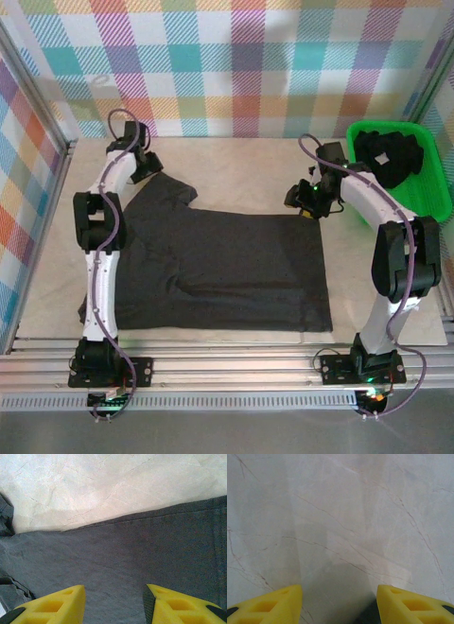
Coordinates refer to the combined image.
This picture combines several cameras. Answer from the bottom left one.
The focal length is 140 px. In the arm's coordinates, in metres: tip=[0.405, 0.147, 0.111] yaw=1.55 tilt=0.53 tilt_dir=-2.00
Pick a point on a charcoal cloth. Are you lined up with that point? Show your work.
Charcoal cloth: at (141, 553)
Going straight down, the gripper lands at: (150, 549)
Error right in the picture ≈ -0.010 m
Error up in the picture ≈ -0.007 m
Picture right, in the arm's axes = (cos(yaw), sin(yaw)) = (cos(1.55), sin(1.55)) = (0.021, 1.000)
Picture up, in the arm's axes = (-sin(yaw), cos(yaw)) = (-1.000, 0.021)
Move = error right × picture right + error up × picture up = -0.010 × (0.021, 1.000) + (-0.007) × (-1.000, 0.021) = (0.007, -0.010) m
Target = tip + move = (0.405, 0.147) + (0.007, -0.010) = (0.412, 0.137) m
Distance to move = √(0.007² + (-0.010)²) = 0.012 m
Lined up (within 0.02 m)? 0.012 < 0.02, so yes
